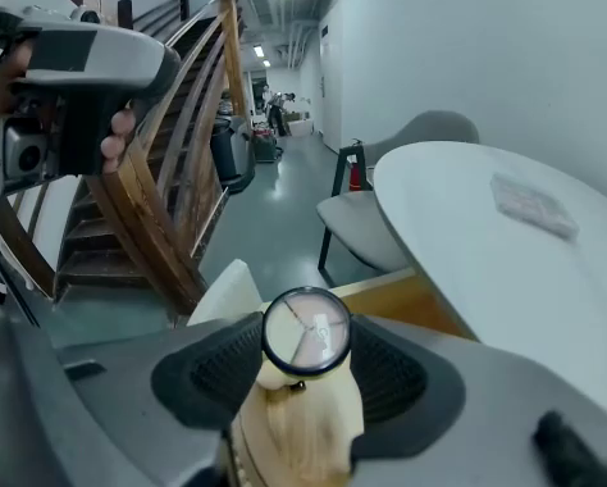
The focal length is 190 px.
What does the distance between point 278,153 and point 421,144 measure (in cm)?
279.8

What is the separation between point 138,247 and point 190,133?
42.03 inches

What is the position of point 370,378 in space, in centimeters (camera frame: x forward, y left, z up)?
(8.0, -3.1, -6.4)

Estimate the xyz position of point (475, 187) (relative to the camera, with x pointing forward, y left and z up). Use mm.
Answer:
(157, -182, 54)

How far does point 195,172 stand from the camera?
45.82 inches

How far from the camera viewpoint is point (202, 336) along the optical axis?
6.8 centimetres

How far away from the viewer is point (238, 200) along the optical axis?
1.76 meters

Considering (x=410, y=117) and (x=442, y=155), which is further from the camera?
(x=410, y=117)

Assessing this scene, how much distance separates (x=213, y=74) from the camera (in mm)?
1330

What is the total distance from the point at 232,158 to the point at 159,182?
109.9cm

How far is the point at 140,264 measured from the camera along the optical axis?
2.083 feet

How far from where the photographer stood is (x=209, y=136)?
1.36 m

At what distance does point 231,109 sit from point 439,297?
2737 mm

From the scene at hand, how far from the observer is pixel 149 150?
59.8 centimetres

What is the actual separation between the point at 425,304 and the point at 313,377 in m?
0.29

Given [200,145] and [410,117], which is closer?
[410,117]

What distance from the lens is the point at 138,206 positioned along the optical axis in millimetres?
509

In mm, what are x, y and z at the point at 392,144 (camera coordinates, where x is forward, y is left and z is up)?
(708, -380, 415)

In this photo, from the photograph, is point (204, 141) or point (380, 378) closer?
point (380, 378)

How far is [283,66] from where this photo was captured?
3032 mm

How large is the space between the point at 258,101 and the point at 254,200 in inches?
124.15

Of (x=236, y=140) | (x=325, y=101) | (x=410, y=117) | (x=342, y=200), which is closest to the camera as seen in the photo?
(x=342, y=200)

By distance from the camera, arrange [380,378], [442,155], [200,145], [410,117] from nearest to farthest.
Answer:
1. [380,378]
2. [442,155]
3. [410,117]
4. [200,145]
